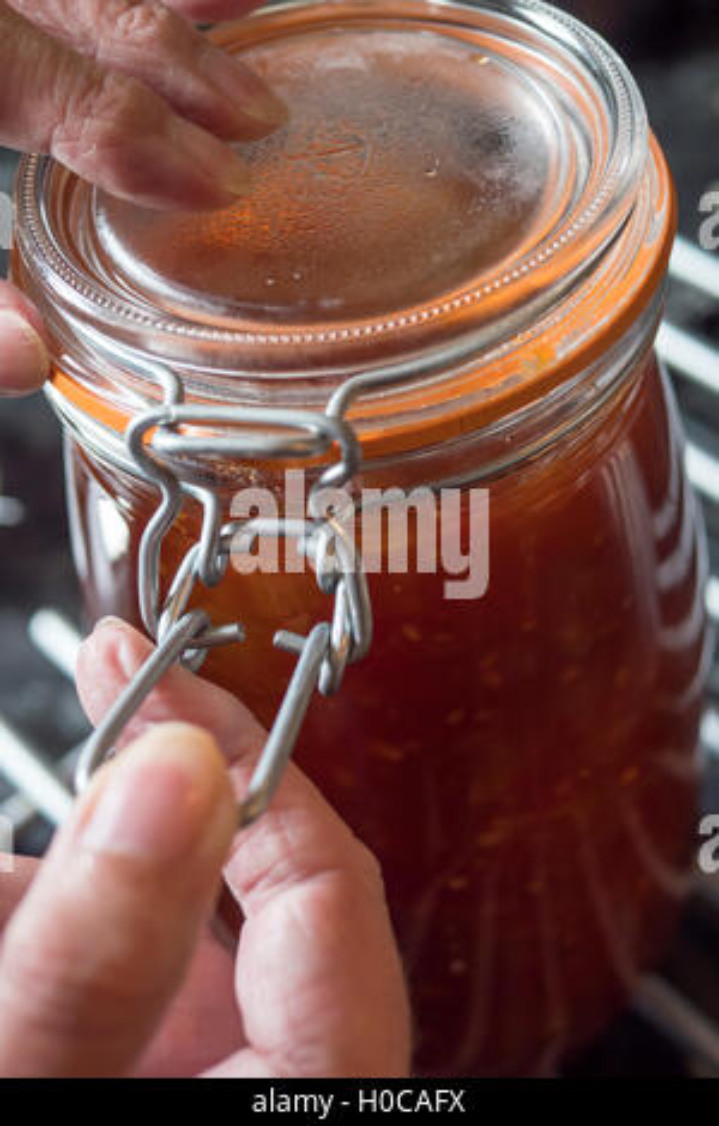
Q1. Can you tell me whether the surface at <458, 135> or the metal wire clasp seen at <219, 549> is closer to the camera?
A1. metal wire clasp seen at <219, 549>

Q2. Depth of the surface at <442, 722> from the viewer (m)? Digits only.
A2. 0.346

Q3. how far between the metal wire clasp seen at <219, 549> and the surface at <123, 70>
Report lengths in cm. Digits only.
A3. 8.7

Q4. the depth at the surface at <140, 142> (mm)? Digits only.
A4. 326

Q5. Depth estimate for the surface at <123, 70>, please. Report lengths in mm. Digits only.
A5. 344

